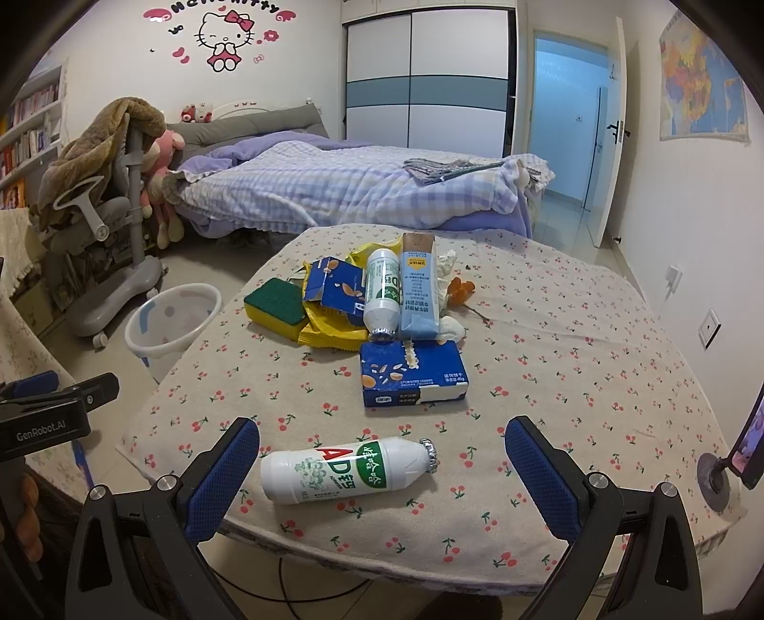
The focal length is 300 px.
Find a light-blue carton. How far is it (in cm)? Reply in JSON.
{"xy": [419, 286], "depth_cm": 28.4}
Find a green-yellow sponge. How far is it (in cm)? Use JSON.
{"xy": [277, 308], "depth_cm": 31.4}
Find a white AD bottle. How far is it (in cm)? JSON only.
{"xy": [349, 470], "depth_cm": 16.8}
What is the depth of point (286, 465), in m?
0.165
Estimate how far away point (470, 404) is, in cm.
25.3
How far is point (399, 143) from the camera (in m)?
2.315
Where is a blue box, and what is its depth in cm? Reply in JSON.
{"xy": [413, 375], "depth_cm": 24.9}
